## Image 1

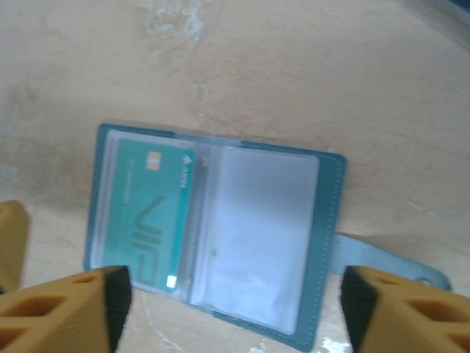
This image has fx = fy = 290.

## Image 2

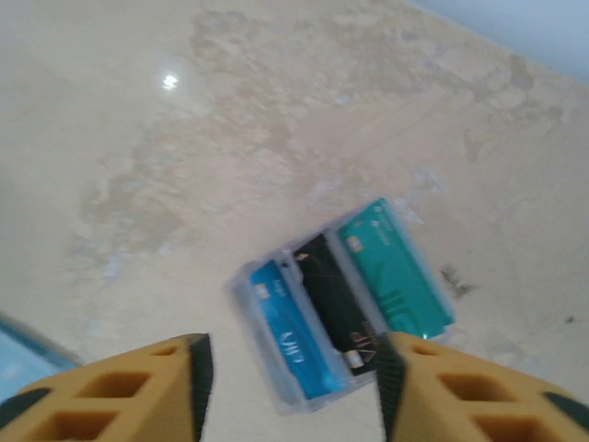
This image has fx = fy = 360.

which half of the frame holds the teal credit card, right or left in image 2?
Right.

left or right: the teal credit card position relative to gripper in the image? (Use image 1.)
Left.

